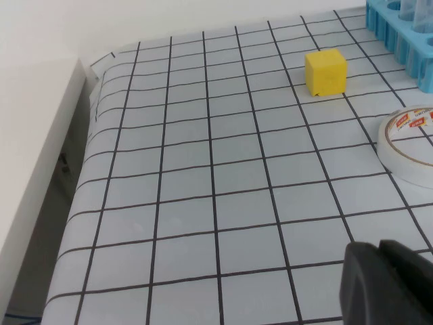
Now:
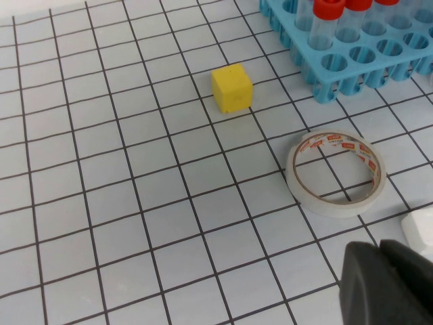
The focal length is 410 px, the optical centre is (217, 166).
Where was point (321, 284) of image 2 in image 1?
out of view
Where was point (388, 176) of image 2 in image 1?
out of view
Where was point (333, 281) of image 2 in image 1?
out of view
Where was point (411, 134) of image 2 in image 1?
out of view
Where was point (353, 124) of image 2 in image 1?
out of view
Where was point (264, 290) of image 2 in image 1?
hidden
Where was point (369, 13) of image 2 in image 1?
out of view
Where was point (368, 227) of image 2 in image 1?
out of view
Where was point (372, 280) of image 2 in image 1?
on the gripper
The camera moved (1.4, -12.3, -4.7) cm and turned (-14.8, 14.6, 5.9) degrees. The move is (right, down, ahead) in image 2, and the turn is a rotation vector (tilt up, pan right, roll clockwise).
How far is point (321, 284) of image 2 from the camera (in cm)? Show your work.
Same point in image 1: out of view, so can't triangulate
Depth by eye ≈ 35.6 cm
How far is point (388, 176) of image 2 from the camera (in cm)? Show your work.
Same point in image 1: out of view, so can't triangulate
Depth by eye ≈ 41.7 cm
